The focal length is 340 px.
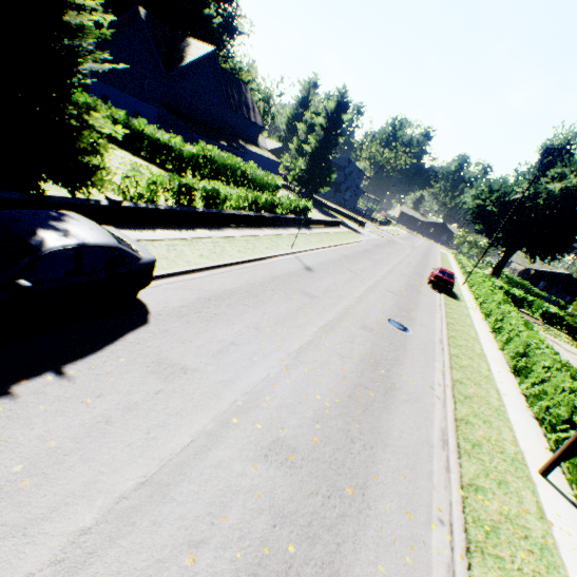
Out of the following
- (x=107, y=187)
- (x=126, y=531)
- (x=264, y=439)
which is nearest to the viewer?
(x=126, y=531)

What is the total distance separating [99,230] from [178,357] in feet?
9.98

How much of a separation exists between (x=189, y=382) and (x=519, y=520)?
23.0ft

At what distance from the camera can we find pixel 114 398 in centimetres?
535

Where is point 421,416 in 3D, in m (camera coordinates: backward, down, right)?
(-8.77, 3.38, 3.50)

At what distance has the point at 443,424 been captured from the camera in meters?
8.84

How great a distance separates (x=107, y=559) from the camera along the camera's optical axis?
11.3 ft

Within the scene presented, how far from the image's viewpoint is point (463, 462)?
746 cm

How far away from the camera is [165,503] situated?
4.19 metres

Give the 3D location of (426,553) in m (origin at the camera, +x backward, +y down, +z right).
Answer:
(-5.09, 4.14, 2.16)

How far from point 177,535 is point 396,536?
339 centimetres

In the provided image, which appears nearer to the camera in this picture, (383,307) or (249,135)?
(383,307)

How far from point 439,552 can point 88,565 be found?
5.03 meters

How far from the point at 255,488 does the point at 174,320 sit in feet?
14.8

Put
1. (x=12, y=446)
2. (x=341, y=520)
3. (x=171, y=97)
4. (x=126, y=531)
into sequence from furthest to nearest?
(x=171, y=97)
(x=341, y=520)
(x=12, y=446)
(x=126, y=531)

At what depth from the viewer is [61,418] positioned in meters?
4.68

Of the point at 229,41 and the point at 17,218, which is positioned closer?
the point at 17,218

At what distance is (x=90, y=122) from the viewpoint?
33.7 ft

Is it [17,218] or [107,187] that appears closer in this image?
[17,218]

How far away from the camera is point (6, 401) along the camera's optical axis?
4583 millimetres

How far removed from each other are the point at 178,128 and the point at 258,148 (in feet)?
46.3

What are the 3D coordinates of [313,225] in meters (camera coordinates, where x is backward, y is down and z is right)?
(-30.91, -5.67, 2.28)

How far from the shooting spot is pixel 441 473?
276 inches
